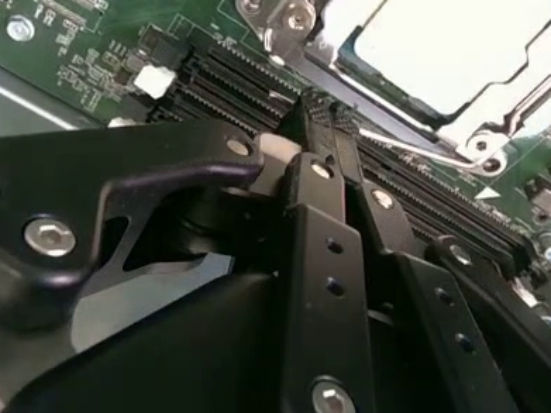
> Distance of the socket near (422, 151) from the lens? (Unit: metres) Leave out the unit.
0.180
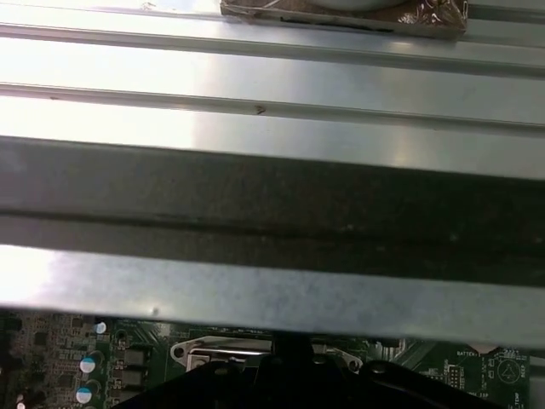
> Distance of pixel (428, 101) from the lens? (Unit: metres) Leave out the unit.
0.221
